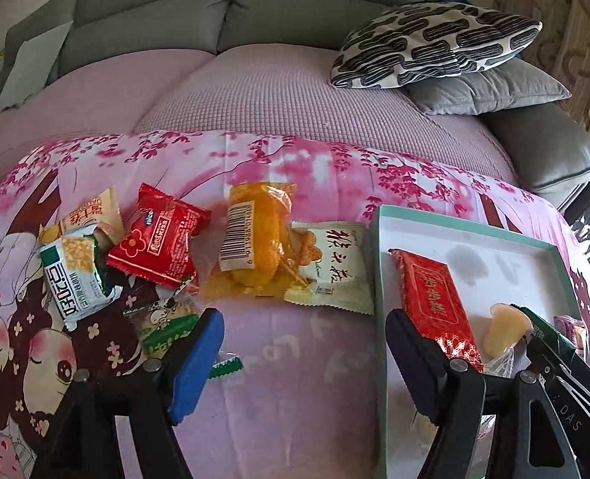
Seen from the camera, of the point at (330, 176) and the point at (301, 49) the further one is the point at (301, 49).
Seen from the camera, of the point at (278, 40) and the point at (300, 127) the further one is the point at (278, 40).
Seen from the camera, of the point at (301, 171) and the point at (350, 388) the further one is the point at (301, 171).
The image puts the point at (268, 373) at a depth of 6.3 inches.
